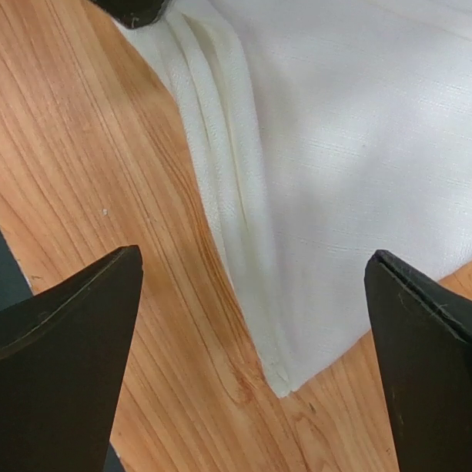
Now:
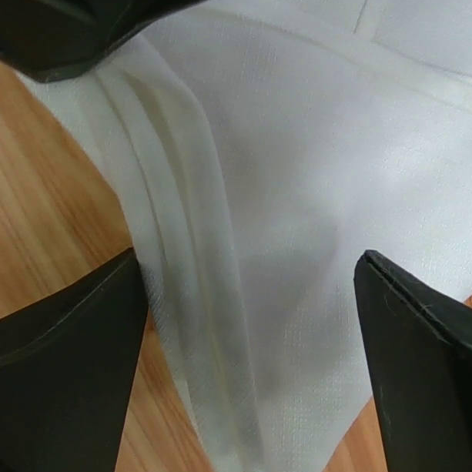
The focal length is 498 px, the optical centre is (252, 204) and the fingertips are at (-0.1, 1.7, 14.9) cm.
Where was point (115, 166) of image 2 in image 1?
[185, 109]
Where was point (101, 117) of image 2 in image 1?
[173, 60]
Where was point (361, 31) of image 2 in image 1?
out of view
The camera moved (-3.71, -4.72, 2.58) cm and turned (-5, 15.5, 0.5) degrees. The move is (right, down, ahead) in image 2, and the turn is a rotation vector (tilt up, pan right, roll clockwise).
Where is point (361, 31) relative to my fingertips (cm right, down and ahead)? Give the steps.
Same point in image 1: out of view, so can't triangulate
Depth by eye ≈ 17.3 cm
Right of the camera = (x − centre x) × depth ÷ focal length = (361 − 252) × 17.3 ÷ 498 = 3.8 cm
Down from the camera = (y − centre y) × depth ÷ focal length = (31 − 204) × 17.3 ÷ 498 = -6.0 cm
From the fingertips = (right, down, depth) − fingertips = (3.8, -6.0, 17.3) − (-0.1, 1.7, 14.9) = (3.9, -7.7, 2.4) cm
Between the fingers? no
